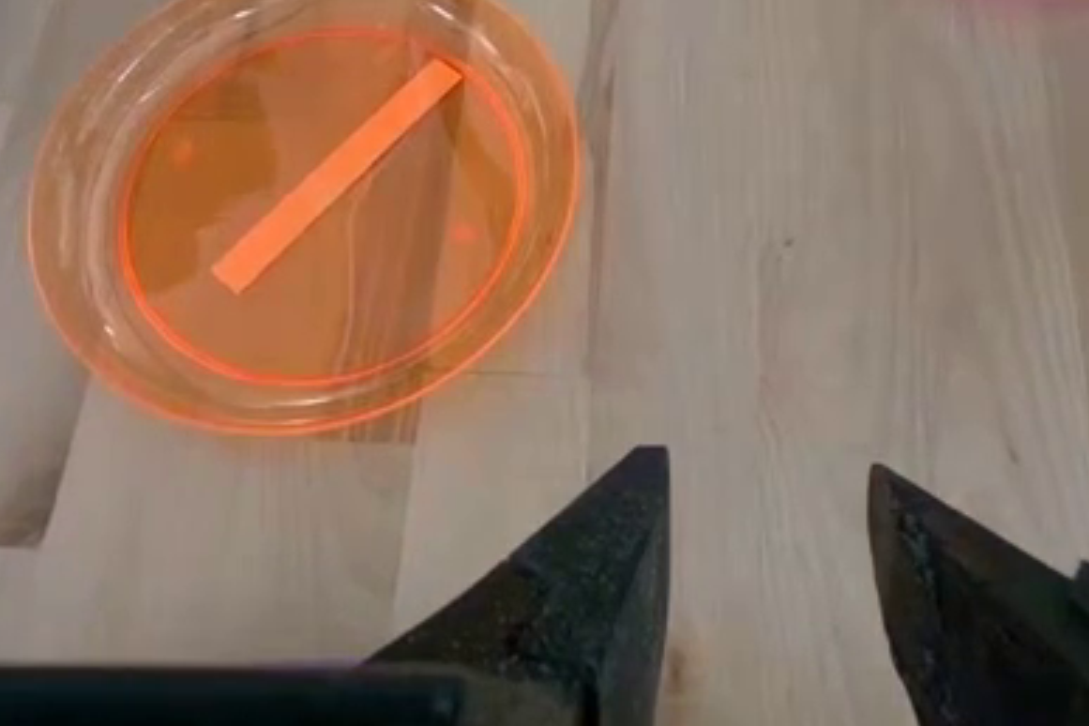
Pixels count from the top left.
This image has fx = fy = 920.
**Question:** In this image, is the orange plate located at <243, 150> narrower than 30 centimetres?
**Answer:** yes

